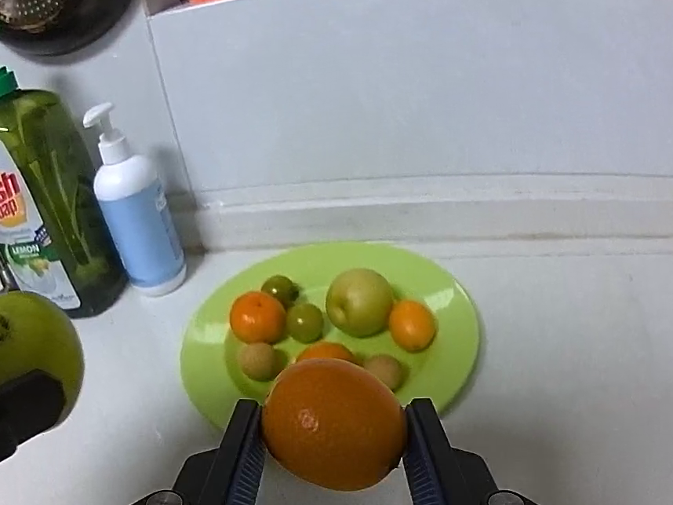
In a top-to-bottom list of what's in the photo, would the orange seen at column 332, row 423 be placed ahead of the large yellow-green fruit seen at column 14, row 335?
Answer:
No
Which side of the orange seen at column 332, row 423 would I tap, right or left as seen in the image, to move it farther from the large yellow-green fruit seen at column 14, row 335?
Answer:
Left
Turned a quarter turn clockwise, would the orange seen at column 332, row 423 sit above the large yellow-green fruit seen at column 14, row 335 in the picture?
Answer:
No
